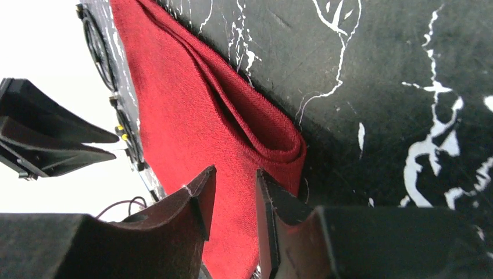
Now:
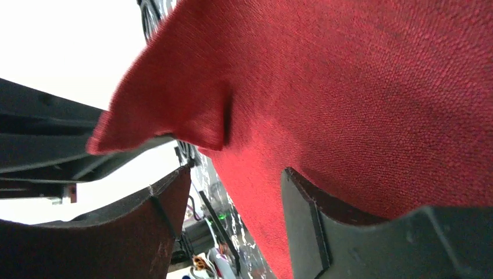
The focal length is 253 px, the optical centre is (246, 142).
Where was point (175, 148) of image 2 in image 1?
[126, 150]
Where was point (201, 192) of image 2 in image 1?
[152, 191]
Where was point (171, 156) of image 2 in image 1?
[122, 157]
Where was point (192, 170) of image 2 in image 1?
[142, 172]
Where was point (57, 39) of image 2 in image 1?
out of view
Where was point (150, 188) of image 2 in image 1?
on the gripper
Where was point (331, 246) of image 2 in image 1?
on the gripper
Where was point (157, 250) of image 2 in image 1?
on the gripper
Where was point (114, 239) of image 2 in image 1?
on the gripper
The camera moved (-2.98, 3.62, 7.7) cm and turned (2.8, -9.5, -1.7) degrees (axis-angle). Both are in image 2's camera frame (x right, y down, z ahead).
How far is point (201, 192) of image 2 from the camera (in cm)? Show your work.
Same point in image 1: (152, 191)
Lens distortion: small
Without the rotation = (152, 191) rotated by (-2.8, 9.5, 1.7) degrees = (195, 199)
Shift in y = 199 - 192 = 7 px, too small to triangulate
Depth ≈ 58.3 cm
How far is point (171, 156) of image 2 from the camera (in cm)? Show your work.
Same point in image 1: (122, 157)
Lens distortion: small
Without the rotation = (122, 157) rotated by (-2.8, 9.5, 1.7) degrees = (170, 165)
Shift in y = 165 - 156 = 9 px, too small to triangulate
Depth ≈ 73.5 cm
